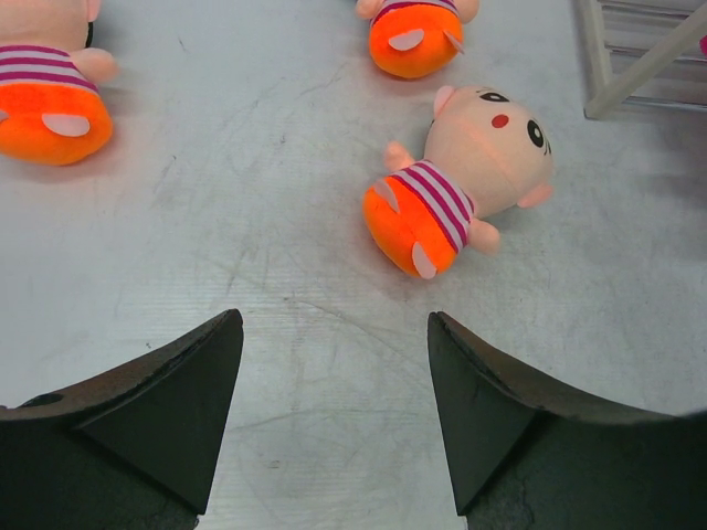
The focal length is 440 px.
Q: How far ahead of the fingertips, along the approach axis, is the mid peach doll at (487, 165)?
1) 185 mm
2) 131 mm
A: 1)
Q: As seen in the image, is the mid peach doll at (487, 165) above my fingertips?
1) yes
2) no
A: 1)
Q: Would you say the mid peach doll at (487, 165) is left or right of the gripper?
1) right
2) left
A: 1)
